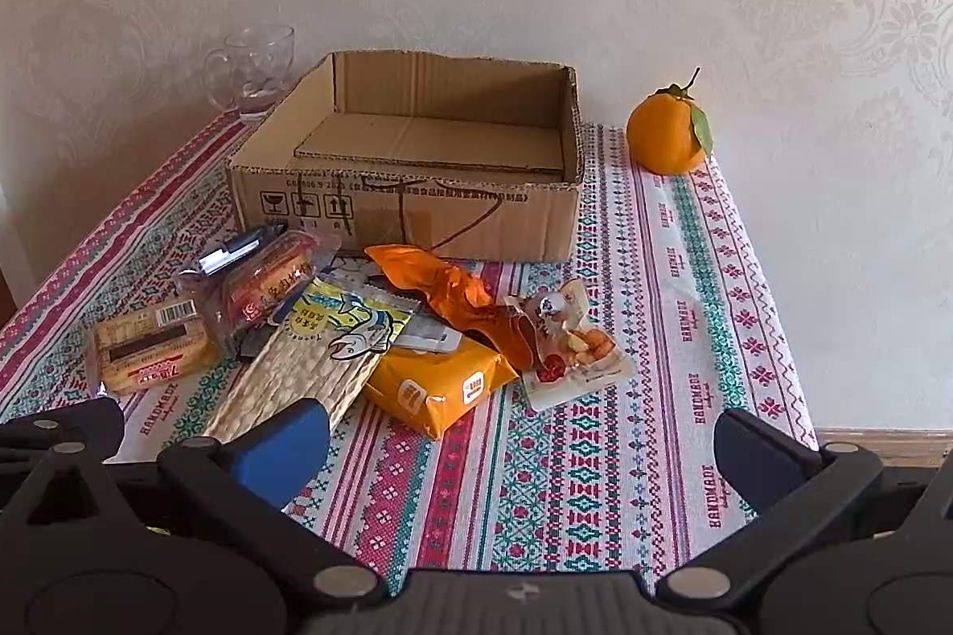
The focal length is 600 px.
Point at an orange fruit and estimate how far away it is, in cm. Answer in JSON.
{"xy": [666, 133], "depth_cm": 55.1}
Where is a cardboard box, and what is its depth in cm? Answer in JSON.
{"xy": [461, 158], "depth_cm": 53.9}
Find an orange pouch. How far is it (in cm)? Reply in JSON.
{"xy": [429, 391], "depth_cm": 29.6}
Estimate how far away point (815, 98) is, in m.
0.615
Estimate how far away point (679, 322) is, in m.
0.405
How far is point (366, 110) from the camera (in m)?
0.609
